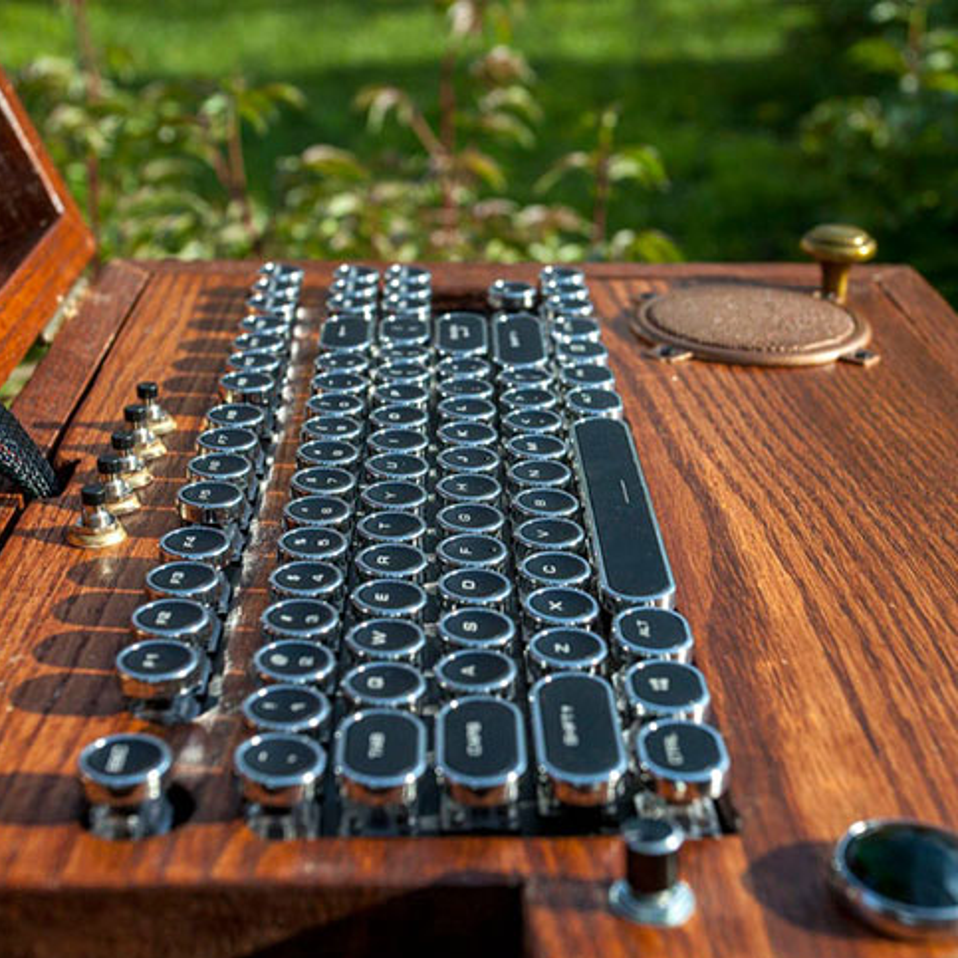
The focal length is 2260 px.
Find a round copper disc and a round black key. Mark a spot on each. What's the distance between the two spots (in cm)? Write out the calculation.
Round copper disc: at (752, 324), depth ~ 70.0 cm
Round black key: at (480, 750), depth ~ 45.2 cm
Difference in the image plane ~ 14.3 cm
Depth difference = 70.0 - 45.2 = 24.8 cm
Straight-line distance = sqrt(difference in the image plane**2 + depth difference**2) = sqrt(14.3**2 + 24.8**2) = 28.6 cm
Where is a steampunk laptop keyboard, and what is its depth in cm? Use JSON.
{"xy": [415, 580], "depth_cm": 52.1}
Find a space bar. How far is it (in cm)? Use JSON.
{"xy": [619, 516], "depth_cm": 54.9}
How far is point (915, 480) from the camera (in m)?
0.59
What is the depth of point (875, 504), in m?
0.57
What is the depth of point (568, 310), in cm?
70.4
